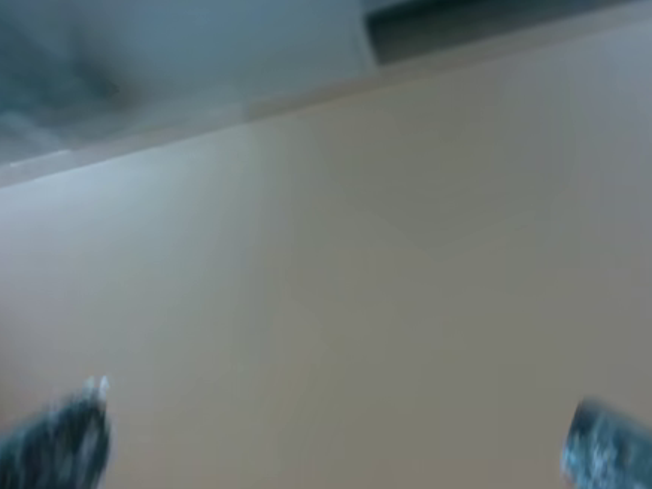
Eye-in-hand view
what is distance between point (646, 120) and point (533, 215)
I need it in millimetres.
221 millimetres

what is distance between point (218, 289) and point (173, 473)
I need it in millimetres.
249 millimetres

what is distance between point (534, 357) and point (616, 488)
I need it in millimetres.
603 millimetres

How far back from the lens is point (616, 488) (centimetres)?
7.9 centimetres

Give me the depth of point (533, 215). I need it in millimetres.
664 millimetres

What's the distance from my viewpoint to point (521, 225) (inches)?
26.1 inches

